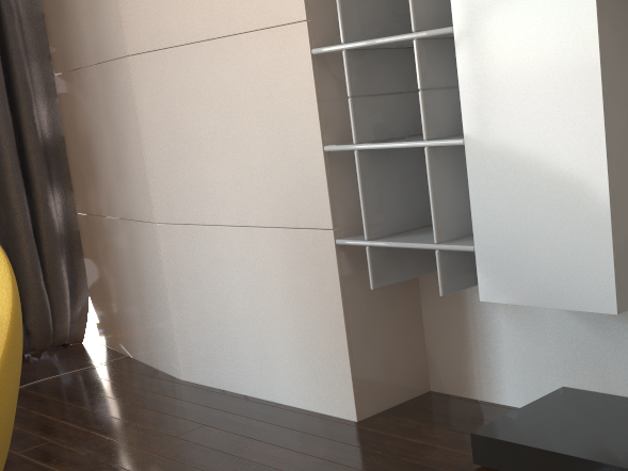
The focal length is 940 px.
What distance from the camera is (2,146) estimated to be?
15.7ft

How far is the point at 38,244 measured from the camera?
4976 mm

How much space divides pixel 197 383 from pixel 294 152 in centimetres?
130

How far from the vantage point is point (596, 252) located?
242cm

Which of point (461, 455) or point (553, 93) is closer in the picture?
point (553, 93)

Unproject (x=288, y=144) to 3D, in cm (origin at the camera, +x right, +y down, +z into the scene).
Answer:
(-8, -32, 336)

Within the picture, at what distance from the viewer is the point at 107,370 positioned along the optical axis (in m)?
4.60

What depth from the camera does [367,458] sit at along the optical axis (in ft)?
9.81

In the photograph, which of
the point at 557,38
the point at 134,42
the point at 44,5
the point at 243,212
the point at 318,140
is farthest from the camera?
the point at 44,5

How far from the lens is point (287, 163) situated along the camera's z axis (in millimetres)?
3385

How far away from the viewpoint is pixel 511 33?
2.52m

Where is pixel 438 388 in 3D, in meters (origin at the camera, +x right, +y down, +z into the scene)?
(0.47, 0.59, 3.55)

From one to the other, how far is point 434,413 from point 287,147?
1078mm

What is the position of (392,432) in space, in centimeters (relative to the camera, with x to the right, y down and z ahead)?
(27, 68, 320)

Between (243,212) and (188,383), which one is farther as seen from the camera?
(188,383)

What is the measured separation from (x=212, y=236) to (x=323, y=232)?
2.26ft

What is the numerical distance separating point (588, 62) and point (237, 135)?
158cm

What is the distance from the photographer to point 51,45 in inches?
194

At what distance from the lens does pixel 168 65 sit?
3846 mm

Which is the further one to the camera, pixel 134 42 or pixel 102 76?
pixel 102 76

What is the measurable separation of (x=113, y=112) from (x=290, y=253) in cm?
132

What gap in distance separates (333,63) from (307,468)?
1.35 metres

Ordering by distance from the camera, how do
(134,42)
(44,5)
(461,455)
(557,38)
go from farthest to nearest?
(44,5) > (134,42) > (461,455) > (557,38)
